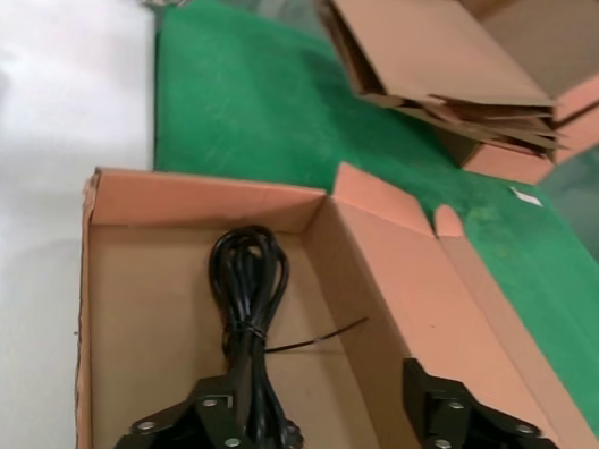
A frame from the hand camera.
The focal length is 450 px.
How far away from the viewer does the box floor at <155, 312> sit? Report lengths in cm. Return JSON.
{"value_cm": 29.1}
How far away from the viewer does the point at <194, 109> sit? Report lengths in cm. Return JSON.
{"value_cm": 46.3}
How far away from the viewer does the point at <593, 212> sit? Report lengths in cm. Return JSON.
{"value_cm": 266.6}
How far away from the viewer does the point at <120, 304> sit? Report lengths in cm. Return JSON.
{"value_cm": 28.5}
